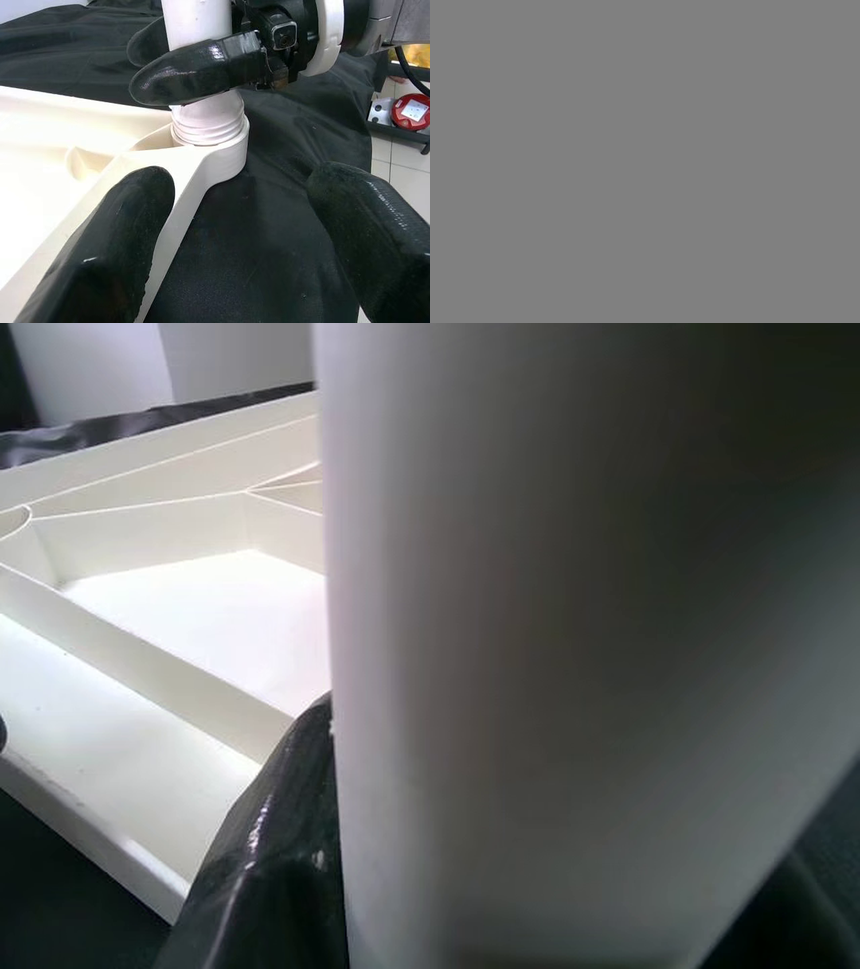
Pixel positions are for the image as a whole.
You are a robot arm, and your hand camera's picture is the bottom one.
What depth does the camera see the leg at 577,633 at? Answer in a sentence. That's 5 cm.
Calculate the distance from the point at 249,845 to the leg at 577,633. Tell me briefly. Around 4 cm.
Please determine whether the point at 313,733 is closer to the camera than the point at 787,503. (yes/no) No
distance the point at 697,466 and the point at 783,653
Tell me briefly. 2 cm
